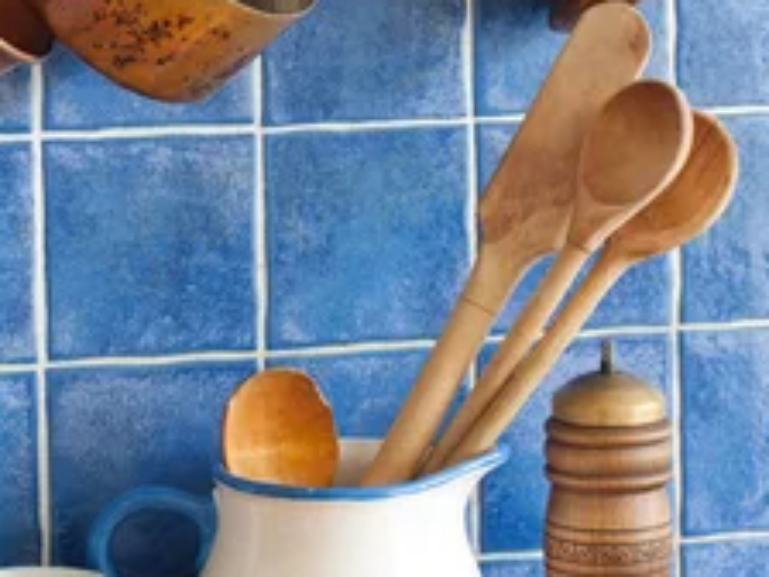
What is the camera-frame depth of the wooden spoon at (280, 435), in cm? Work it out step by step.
Opposite edges: (280, 368), (280, 486)
Physical span parallel to the image plane ≈ 6.6 cm
Span in pixels = 486 - 368 = 118 px
Focal length ≈ 2490 px
Depth = focal length × physical span / span in pixels = 2490 × 6.6 / 118 = 139.3 cm
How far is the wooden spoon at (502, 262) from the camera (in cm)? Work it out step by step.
Opposite edges: (626, 5), (387, 486)
Physical span parallel to the image plane ≈ 29.2 cm
Span in pixels = √((626 - 387)² + (486 - 5)²) = 537 px
Depth = focal length × physical span / span in pixels = 2490 × 29.2 / 537 = 135.4 cm
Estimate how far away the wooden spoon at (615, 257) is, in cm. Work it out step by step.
Opposite edges: (711, 116), (444, 468)
Physical span parallel to the image plane ≈ 24.3 cm
Span in pixels = √((711 - 444)² + (468 - 116)²) = 442 px
Depth = focal length × physical span / span in pixels = 2490 × 24.3 / 442 = 136.9 cm
